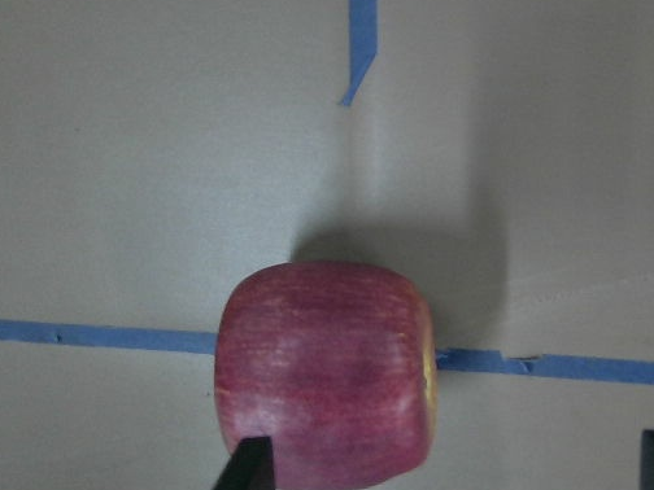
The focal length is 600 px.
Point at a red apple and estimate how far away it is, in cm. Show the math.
Position in the image: (326, 351)
Opposite edges: (216, 377), (435, 377)
Span in pixels = 435 - 216 = 219 px
Actual span ≈ 6.6 cm
Distance from the camera = focal length · actual span / span in pixels = 600 · 6.6 / 219 = 18.1 cm
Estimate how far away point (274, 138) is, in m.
0.227
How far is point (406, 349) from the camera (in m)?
0.177
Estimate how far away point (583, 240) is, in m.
0.221
